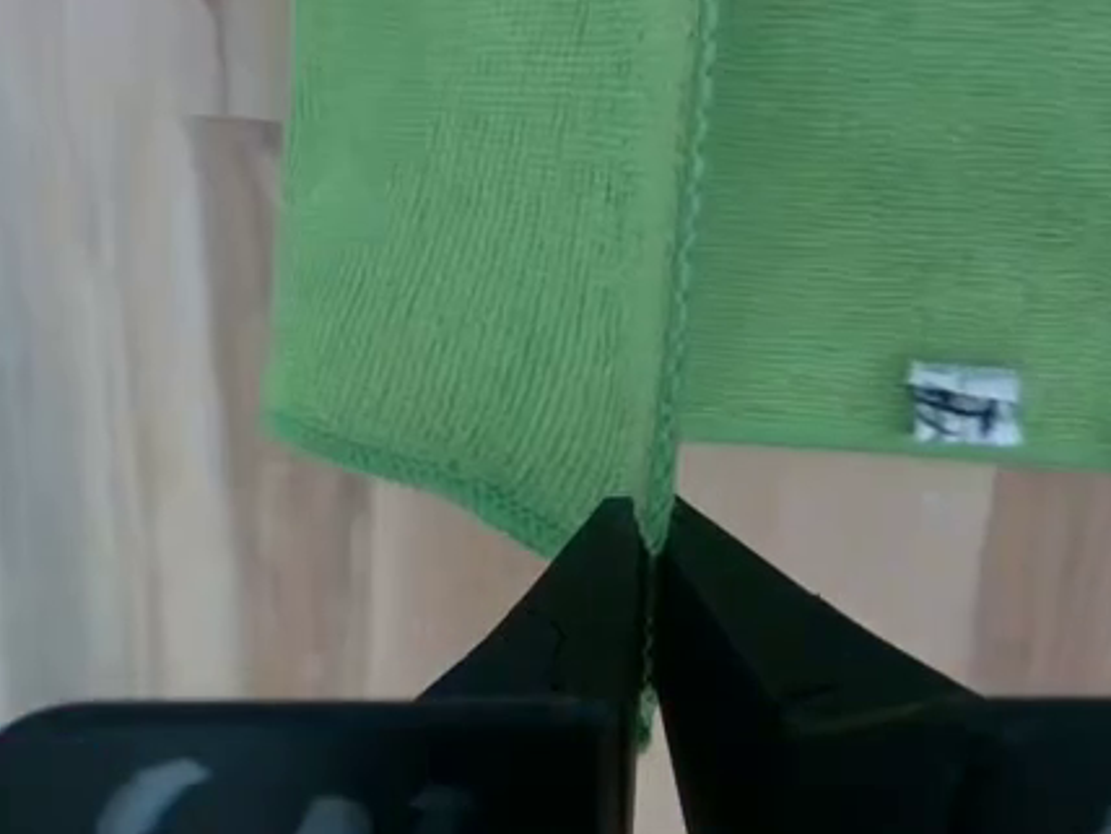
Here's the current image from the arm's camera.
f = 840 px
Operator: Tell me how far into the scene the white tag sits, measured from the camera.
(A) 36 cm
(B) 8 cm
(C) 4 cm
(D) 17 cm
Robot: (D)
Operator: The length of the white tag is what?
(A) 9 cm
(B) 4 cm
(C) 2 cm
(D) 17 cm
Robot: (C)
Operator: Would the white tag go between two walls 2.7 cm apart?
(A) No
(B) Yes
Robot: (B)
